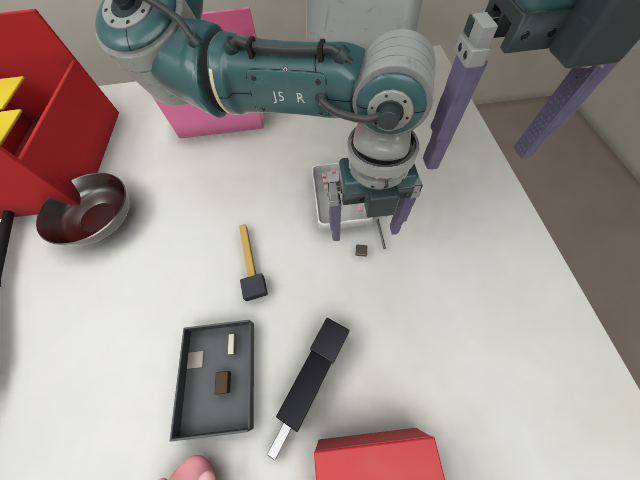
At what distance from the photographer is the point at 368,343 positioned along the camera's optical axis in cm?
40.9

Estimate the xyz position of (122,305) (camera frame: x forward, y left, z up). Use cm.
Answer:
(45.7, 33.2, -11.0)

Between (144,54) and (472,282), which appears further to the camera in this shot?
(472,282)

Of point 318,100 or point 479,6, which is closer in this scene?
point 318,100

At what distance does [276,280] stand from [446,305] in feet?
0.91

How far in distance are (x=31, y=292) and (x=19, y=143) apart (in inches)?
16.50

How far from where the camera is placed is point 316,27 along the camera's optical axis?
34.1 centimetres

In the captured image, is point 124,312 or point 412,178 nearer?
point 412,178

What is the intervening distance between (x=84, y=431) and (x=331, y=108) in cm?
52.3

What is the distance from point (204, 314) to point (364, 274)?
0.27 meters

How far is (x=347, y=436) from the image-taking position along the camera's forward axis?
35.3 cm

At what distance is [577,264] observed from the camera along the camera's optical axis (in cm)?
120.5

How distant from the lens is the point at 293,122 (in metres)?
0.65

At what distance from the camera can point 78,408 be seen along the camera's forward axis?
38.9 centimetres

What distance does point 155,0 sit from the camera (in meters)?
0.20

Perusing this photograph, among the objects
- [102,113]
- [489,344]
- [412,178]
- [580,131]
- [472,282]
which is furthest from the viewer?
[580,131]

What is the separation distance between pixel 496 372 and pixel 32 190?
828 millimetres

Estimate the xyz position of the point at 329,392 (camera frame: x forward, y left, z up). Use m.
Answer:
(0.382, -0.013, -0.214)

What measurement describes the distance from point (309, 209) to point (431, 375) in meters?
0.34

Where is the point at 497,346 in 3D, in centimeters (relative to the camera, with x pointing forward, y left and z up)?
(39.7, -25.9, -15.5)

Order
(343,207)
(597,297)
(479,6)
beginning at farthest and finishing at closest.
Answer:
(479,6), (597,297), (343,207)

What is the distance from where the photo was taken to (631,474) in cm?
32.5

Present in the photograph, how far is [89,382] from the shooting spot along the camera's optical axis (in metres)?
0.41
